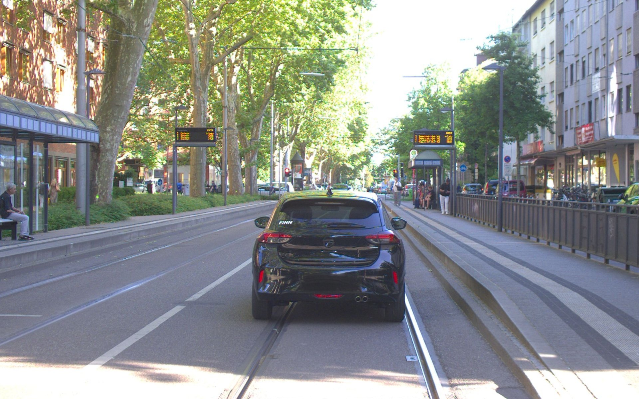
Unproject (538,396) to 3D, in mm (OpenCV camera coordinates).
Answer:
(1561, 1411, 8042)

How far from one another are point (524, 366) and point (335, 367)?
5.08 ft

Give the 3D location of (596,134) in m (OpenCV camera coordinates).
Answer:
(14.55, -3.17, 59.44)

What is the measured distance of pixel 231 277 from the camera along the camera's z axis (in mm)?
18088

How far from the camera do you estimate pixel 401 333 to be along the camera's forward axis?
38.9 feet

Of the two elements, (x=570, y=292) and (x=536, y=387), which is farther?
(x=570, y=292)

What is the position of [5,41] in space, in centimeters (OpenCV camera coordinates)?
(-1676, -820, 6126)

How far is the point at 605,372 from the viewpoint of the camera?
8538 mm

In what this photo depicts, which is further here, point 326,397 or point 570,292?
point 570,292

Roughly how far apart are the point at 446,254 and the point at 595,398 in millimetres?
14113

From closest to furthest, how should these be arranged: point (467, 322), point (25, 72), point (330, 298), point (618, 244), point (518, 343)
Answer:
point (518, 343)
point (330, 298)
point (467, 322)
point (618, 244)
point (25, 72)

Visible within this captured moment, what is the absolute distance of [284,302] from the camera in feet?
38.4

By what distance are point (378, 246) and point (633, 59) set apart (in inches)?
1900

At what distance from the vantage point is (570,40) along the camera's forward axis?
75491mm

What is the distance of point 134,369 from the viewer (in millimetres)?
9134

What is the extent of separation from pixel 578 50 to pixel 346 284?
2528 inches

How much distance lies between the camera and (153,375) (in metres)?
8.98

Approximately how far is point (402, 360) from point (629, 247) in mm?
8166

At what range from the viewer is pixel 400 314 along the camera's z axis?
475 inches

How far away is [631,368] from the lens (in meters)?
8.64

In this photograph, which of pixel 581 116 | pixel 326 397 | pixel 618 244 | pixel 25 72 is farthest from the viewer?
pixel 581 116

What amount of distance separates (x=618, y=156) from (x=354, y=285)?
167 feet
